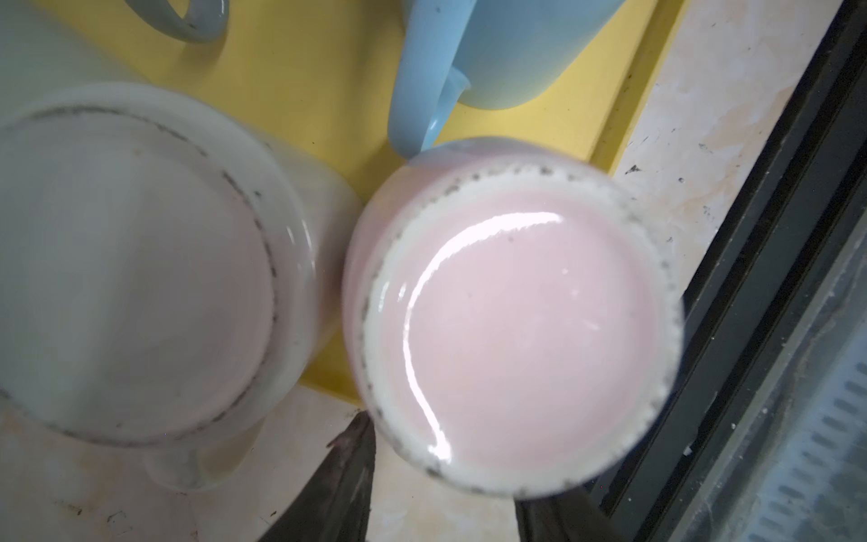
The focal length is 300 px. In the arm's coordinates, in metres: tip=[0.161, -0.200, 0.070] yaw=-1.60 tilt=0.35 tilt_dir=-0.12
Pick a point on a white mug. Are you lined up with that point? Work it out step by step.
White mug: pixel (176, 228)
Spot straight below the gripper: (433, 348)
Offset right in the picture ≈ -0.058 m
Offset up in the picture ≈ 0.060 m
Picture right, in the arm's axes = (cos(yaw), sin(yaw)) = (cos(-1.60), sin(-1.60)) = (-0.029, -1.000)
Picture up, in the arm's axes = (-sin(yaw), cos(yaw)) = (1.000, -0.029)
Move = offset right * picture right + offset up * picture up = -0.058 * (-0.029, -1.000) + 0.060 * (1.000, -0.029) = (0.062, 0.056) m
Goal = tip + move = (0.161, -0.200) + (0.062, 0.056) = (0.223, -0.144) m
Length of the move = sqrt(0.062^2 + 0.056^2) = 0.084 m
Lined up (within 0.02 m)? 0.084 >= 0.02, so no
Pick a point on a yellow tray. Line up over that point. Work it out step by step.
Yellow tray: pixel (299, 70)
Spot straight below the gripper: (433, 348)
Offset right in the picture ≈ -0.060 m
Offset up in the picture ≈ 0.124 m
Picture right, in the arm's axes = (cos(yaw), sin(yaw)) = (cos(-1.60), sin(-1.60)) = (-0.029, -1.000)
Picture up, in the arm's axes = (-sin(yaw), cos(yaw)) = (1.000, -0.029)
Move = offset right * picture right + offset up * picture up = -0.060 * (-0.029, -1.000) + 0.124 * (1.000, -0.029) = (0.126, 0.056) m
Goal = tip + move = (0.161, -0.200) + (0.126, 0.056) = (0.287, -0.144) m
Length of the move = sqrt(0.126^2 + 0.056^2) = 0.138 m
Lined up before moving (within 0.02 m)? 0.138 >= 0.02, so no
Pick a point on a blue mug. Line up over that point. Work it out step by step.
Blue mug: pixel (513, 38)
Spot straight below the gripper: (433, 348)
Offset right in the picture ≈ 0.024 m
Offset up in the picture ≈ 0.114 m
Picture right, in the arm's axes = (cos(yaw), sin(yaw)) = (cos(-1.60), sin(-1.60)) = (-0.029, -1.000)
Picture up, in the arm's axes = (-sin(yaw), cos(yaw)) = (1.000, -0.029)
Move = offset right * picture right + offset up * picture up = 0.024 * (-0.029, -1.000) + 0.114 * (1.000, -0.029) = (0.113, -0.027) m
Goal = tip + move = (0.161, -0.200) + (0.113, -0.027) = (0.274, -0.227) m
Length of the move = sqrt(0.113^2 + (-0.027)^2) = 0.116 m
Lined up before moving (within 0.02 m)? 0.116 >= 0.02, so no
